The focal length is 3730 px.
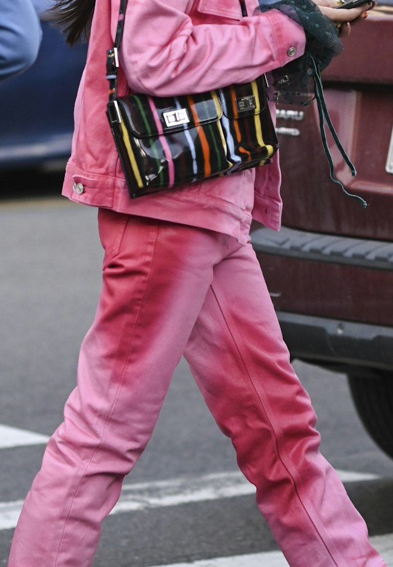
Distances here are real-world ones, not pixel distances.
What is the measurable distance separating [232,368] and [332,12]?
0.71 meters

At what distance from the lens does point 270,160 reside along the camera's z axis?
7151 millimetres

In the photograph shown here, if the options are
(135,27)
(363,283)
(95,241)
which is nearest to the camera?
(135,27)

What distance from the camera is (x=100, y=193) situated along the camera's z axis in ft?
22.5

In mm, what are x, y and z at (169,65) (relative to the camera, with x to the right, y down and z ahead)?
(-48, -385, 6577)

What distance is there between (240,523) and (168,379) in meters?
3.31

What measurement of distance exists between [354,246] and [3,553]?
1295 millimetres

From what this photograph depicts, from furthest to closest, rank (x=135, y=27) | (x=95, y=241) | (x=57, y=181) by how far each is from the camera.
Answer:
1. (x=57, y=181)
2. (x=95, y=241)
3. (x=135, y=27)

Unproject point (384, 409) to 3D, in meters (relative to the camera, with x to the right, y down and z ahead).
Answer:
(0.53, 0.36, 10.63)

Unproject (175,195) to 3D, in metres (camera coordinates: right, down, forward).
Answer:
(-0.04, -0.16, 6.81)

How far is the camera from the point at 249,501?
1083 cm

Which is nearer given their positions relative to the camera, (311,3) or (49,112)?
(311,3)

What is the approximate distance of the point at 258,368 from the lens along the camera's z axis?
23.5 feet

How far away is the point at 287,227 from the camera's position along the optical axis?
31.8 feet

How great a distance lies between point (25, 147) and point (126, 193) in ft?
50.7

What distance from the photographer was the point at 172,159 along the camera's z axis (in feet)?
22.0

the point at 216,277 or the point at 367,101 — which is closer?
the point at 216,277

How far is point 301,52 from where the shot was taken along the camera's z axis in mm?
6866

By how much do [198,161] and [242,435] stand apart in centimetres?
68

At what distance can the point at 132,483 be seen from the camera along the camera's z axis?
1134 centimetres

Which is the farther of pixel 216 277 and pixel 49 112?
pixel 49 112

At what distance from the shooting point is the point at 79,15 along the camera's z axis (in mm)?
7239

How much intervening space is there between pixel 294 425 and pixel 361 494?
3731 mm
